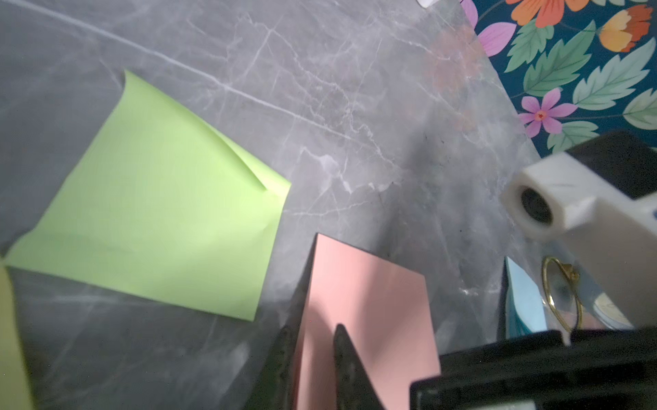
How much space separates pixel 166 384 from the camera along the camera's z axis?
0.251 feet

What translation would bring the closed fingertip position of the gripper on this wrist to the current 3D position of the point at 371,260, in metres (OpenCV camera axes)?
(0.029, -0.023, 0.029)

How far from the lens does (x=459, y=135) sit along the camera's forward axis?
0.209 m

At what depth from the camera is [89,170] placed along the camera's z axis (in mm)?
78

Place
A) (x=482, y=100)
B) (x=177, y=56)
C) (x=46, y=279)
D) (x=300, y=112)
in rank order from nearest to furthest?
(x=46, y=279), (x=177, y=56), (x=300, y=112), (x=482, y=100)

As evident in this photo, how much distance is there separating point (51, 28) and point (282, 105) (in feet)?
0.288

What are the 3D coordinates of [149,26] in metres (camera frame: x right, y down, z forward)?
(-0.072, -0.073, 0.099)

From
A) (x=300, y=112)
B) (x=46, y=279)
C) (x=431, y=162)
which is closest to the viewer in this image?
(x=46, y=279)

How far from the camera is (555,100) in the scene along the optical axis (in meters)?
0.313

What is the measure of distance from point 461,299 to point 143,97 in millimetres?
207

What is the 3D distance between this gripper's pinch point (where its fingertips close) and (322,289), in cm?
1.8

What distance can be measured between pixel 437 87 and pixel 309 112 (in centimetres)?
14.9

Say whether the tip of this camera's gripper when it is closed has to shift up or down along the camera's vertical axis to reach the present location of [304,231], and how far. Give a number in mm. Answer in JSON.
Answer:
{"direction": "up", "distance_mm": 39}

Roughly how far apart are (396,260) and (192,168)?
0.117 meters

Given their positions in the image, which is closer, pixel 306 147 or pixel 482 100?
pixel 306 147

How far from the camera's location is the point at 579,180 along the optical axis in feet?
0.305

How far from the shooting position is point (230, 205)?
9.7 cm

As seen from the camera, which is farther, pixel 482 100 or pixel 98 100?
pixel 482 100

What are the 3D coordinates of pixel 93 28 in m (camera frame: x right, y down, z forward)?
(-0.087, -0.065, 0.089)

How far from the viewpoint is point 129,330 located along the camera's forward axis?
0.075 m

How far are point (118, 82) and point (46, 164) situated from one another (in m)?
0.037

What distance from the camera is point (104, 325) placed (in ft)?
0.238

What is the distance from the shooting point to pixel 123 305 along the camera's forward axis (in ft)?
0.248

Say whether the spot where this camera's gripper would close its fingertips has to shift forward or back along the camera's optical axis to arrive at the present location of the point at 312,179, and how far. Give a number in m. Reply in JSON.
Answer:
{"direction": "forward", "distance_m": 0.026}

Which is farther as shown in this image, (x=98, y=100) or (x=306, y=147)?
(x=306, y=147)

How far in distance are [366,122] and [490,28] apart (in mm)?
321

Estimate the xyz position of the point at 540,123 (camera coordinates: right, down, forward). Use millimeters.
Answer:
(328, -115, 337)
